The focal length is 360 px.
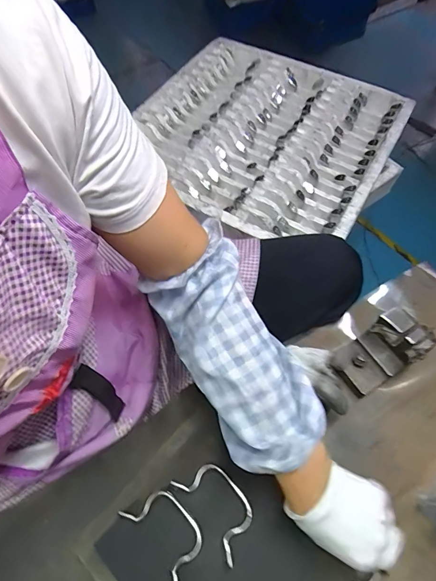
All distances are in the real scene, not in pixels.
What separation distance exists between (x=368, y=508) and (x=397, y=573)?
12.3cm

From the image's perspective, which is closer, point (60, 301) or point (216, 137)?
point (60, 301)

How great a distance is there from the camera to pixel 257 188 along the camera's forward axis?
712 mm

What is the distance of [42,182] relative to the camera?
0.762 ft

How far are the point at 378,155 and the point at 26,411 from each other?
77.4 centimetres

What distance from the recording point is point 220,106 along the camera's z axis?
846 millimetres

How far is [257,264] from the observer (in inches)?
19.30

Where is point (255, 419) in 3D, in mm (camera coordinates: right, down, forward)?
(35, 121, 338)

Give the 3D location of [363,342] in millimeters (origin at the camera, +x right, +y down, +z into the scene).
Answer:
(190, 68, 470)

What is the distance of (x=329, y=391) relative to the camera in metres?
0.409

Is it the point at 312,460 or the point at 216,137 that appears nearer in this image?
the point at 312,460

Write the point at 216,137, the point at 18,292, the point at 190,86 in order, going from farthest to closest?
the point at 190,86
the point at 216,137
the point at 18,292

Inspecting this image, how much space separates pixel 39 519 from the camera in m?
0.407

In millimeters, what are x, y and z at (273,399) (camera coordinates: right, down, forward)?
(52, 102, 338)

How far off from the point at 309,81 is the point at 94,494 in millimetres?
967

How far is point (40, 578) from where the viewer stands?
0.380 m

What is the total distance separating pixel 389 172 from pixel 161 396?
741mm

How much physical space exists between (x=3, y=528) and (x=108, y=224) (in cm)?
37.5

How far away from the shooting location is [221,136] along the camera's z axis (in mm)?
777

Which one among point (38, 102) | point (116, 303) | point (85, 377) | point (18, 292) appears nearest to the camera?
point (38, 102)

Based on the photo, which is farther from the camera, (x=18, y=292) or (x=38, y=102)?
(x=18, y=292)

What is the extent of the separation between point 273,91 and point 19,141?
0.804 m

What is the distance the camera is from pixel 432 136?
1932 mm
